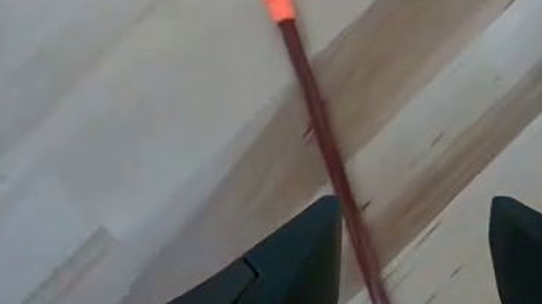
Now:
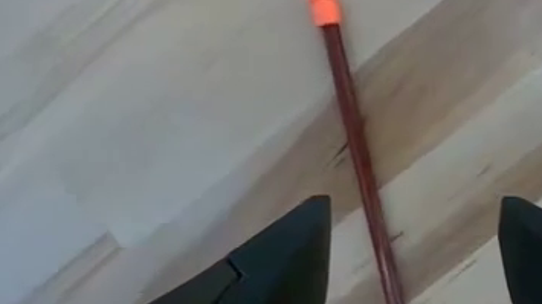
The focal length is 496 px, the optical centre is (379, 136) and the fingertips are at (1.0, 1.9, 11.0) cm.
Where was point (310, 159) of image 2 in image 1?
[279, 143]
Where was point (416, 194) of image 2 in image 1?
[378, 165]
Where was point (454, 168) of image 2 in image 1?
[410, 138]
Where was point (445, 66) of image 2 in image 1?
[392, 48]
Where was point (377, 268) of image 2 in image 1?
[351, 239]
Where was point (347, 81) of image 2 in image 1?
[306, 69]
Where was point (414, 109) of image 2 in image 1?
[368, 88]
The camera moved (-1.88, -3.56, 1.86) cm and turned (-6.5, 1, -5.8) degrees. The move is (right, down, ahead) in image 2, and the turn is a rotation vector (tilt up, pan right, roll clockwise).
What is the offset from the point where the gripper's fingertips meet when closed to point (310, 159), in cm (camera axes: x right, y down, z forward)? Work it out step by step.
Match in image 1: (279, 143)
Lens distortion: small
Corrected for the turn = (279, 143) rotated by (6.5, -1, 5.8) degrees = (272, 76)
Shift in y = 76 - 159 = -83 px
Pixels from centre = 76 - 136 = -60 px
Depth = (focal length * move down - pixels from centre * move ahead) / shift = (496 * (-3.56) - (-60) * 1.86) / (-83) = (-1765.76 - (-111.6)) / (-83) = -1654.16 / (-83) = 19.9 cm
Right of the camera = (x - centre x) * depth / focal length = (310 - 379) * 19.9 / 496 = -2.8 cm
Down from the camera = (y - centre y) * depth / focal length = (159 - 136) * 19.9 / 496 = 0.9 cm
Offset = (right, down, depth) - fingertips = (-2.8, 0.9, 19.9) - (1.0, 1.9, 11.0) = (-3.8, -1.0, 8.9) cm
Would closing now pinch that exact spot? no
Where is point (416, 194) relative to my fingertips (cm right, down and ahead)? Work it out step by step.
Match in image 1: (378, 165)
Lens distortion: small
Corrected for the turn = (378, 165) rotated by (6.5, -1, 5.8) degrees = (369, 108)
Shift in y = 108 - 194 = -86 px
Pixels from centre = 108 - 136 = -28 px
Depth = (focal length * move down - pixels from centre * move ahead) / shift = (496 * (-3.56) - (-28) * 1.86) / (-86) = (-1765.76 - (-52.08)) / (-86) = -1713.68 / (-86) = 19.9 cm
Right of the camera = (x - centre x) * depth / focal length = (416 - 379) * 19.9 / 496 = 1.5 cm
Down from the camera = (y - centre y) * depth / focal length = (194 - 136) * 19.9 / 496 = 2.3 cm
Offset = (right, down, depth) - fingertips = (1.5, 2.3, 19.9) - (1.0, 1.9, 11.0) = (0.5, 0.4, 8.9) cm
Would closing now pinch that exact spot? no
